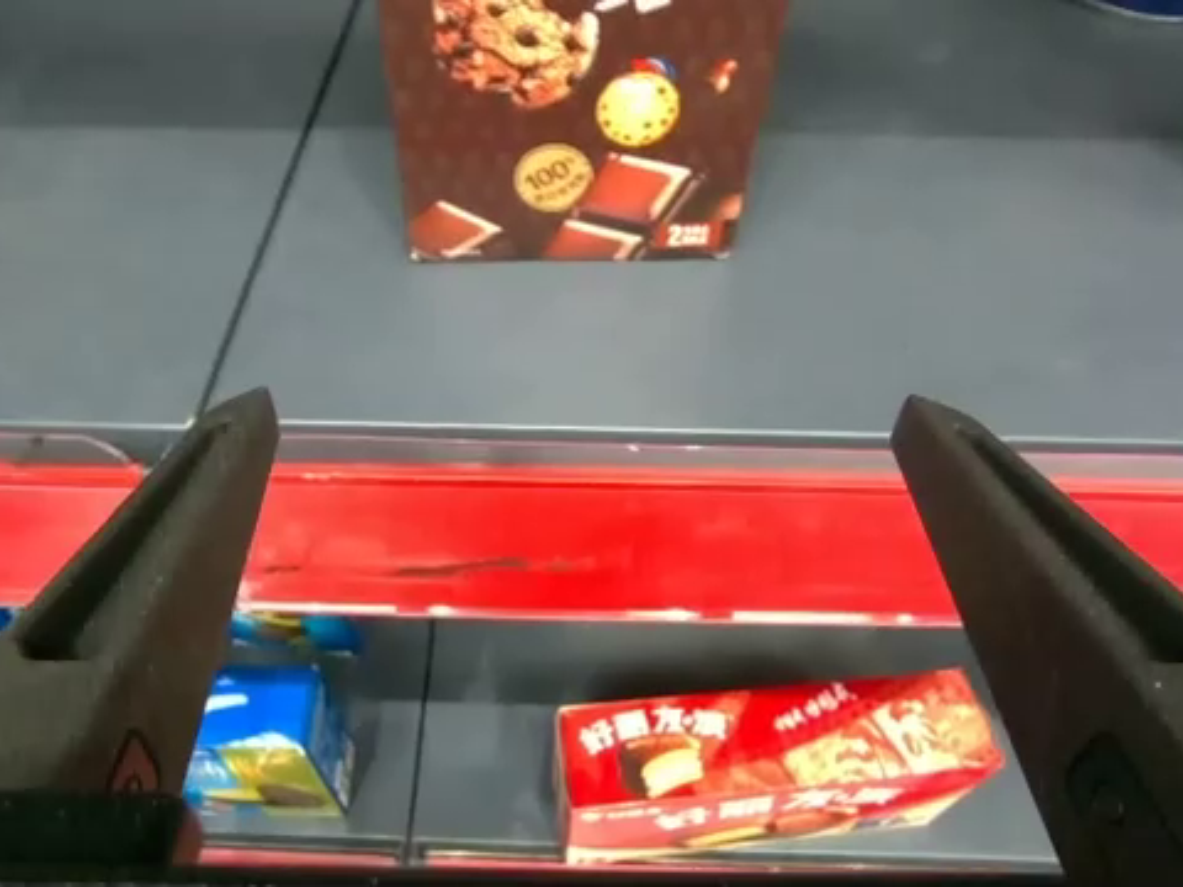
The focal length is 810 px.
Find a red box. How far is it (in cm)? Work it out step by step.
Pixel: (703, 772)
Edge pixels: (561, 786), (995, 745)
Apparent size = sqrt((995 - 561)^2 + (786 - 745)^2) = 436 px
True size: about 23.9 cm
Depth = focal length * true size / apparent size = 810 * 23.9 / 436 = 44.4 cm
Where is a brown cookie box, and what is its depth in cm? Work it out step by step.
Pixel: (501, 65)
Edge pixels: (398, 130), (757, 130)
Apparent size = 757 - 398 = 359 px
True size: about 8.9 cm
Depth = focal length * true size / apparent size = 810 * 8.9 / 359 = 20.1 cm
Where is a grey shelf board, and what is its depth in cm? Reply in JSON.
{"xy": [1016, 257], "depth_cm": 23.2}
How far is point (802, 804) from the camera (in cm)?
44.7
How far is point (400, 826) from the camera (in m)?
0.524
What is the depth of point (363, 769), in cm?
54.5
